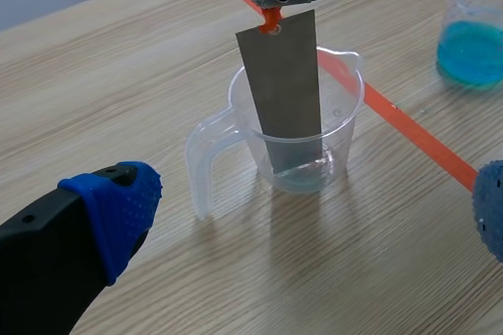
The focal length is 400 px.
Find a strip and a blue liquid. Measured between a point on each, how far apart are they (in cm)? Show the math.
Strip: pixel (431, 146), depth ≈ 34.7 cm
Blue liquid: pixel (478, 53), depth ≈ 36.0 cm
Difference across the image ≈ 9.9 cm
Depth difference = 36.0 - 34.7 = 1.3 cm
Total distance = √(difference across the image² + depth difference²) = √(9.9² + 1.3²) = 10.0 cm
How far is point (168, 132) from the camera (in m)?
0.37
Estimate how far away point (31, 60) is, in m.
0.45
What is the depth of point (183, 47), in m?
0.45
